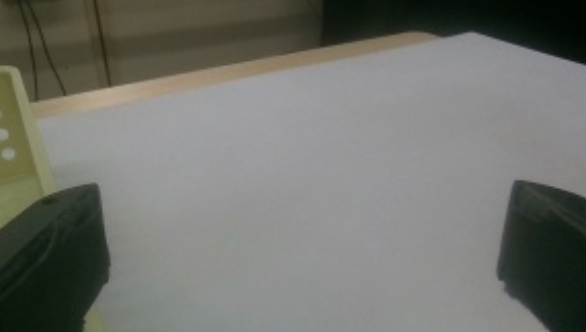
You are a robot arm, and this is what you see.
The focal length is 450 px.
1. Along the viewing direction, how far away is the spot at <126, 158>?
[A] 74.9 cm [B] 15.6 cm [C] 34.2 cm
C
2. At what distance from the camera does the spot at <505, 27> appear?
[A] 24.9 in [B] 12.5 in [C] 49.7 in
C
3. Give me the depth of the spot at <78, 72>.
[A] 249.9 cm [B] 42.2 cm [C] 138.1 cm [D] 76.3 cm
C
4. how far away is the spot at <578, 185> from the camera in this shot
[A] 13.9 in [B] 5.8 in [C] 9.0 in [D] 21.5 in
A
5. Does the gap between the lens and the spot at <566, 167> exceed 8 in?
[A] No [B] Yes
B
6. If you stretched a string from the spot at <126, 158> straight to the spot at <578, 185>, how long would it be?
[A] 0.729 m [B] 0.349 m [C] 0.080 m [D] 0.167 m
B
